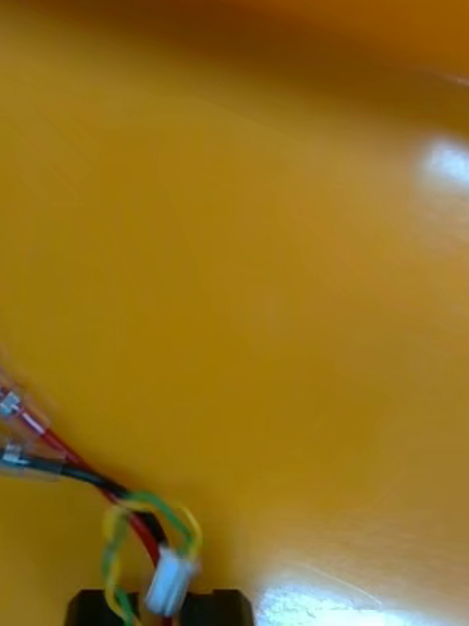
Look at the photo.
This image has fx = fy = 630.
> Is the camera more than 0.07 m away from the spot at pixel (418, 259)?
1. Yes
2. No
1. Yes
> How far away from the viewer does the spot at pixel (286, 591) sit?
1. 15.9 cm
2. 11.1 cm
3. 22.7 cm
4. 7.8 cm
2. 11.1 cm
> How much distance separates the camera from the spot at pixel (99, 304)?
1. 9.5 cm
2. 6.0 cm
1. 9.5 cm
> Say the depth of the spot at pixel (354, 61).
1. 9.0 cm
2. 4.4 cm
1. 9.0 cm
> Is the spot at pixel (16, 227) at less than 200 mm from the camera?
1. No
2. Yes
2. Yes
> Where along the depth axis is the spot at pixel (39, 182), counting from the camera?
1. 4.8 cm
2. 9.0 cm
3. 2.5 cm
2. 9.0 cm
